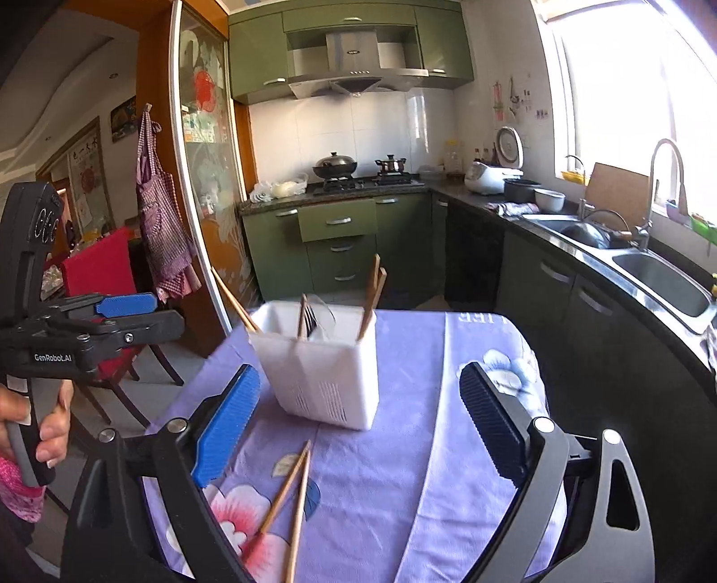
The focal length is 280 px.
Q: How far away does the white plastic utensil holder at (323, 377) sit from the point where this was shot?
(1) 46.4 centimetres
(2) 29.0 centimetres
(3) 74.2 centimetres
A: 2
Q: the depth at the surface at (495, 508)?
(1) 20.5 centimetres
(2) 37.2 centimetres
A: 1
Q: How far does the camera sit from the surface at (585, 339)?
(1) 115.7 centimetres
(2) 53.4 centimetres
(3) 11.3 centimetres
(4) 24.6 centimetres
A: 2
